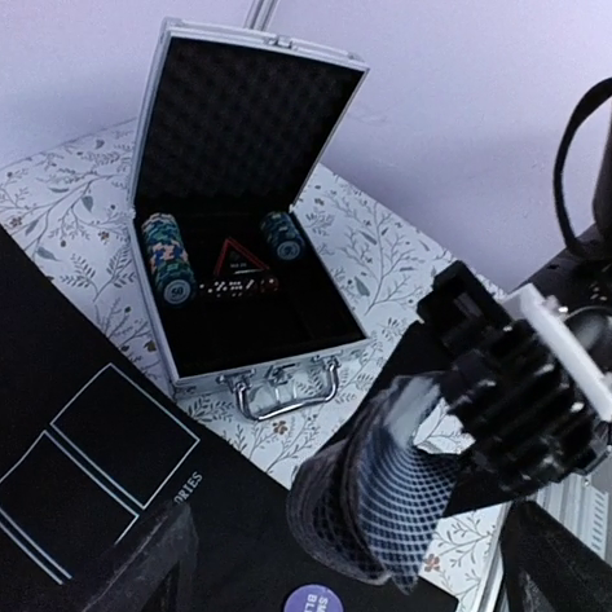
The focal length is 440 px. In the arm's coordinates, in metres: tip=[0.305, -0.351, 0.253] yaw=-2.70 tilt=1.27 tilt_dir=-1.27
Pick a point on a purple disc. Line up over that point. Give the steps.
Purple disc: at (313, 602)
Spot straight below the gripper: (316, 547)
Error right in the picture ≈ 0.079 m
Error up in the picture ≈ 0.012 m, ignoring height (the point only appears below the landing spot because of the viewpoint)
Picture right, in the arm's axes = (cos(yaw), sin(yaw)) = (cos(-2.70), sin(-2.70)) = (-0.904, -0.427)
Picture up, in the arm's axes = (-sin(yaw), cos(yaw)) = (0.427, -0.904)
Move = error right × picture right + error up × picture up = 0.079 × (-0.904, -0.427) + 0.012 × (0.427, -0.904) = (-0.066, -0.045) m
New position = tip + move = (0.305, -0.351) + (-0.066, -0.045) = (0.239, -0.396) m
Distance to move = √((-0.066)² + (-0.045)²) = 0.080 m
Already lined up (within 0.02 m)? 0.080 ≥ 0.02, so no
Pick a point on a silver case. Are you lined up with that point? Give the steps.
Silver case: at (241, 381)
Spot straight below the gripper: (316, 547)
Error right in the picture ≈ -0.002 m
Error up in the picture ≈ 0.185 m
Picture right, in the arm's axes = (cos(yaw), sin(yaw)) = (cos(-2.70), sin(-2.70)) = (-0.904, -0.427)
Picture up, in the arm's axes = (-sin(yaw), cos(yaw)) = (0.427, -0.904)
Move = error right × picture right + error up × picture up = -0.002 × (-0.904, -0.427) + 0.185 × (0.427, -0.904) = (0.081, -0.166) m
New position = tip + move = (0.305, -0.351) + (0.081, -0.166) = (0.386, -0.517) m
Distance to move = √(0.081² + (-0.166)²) = 0.185 m
Lined up (within 0.02 m)? 0.185 ≥ 0.02, so no
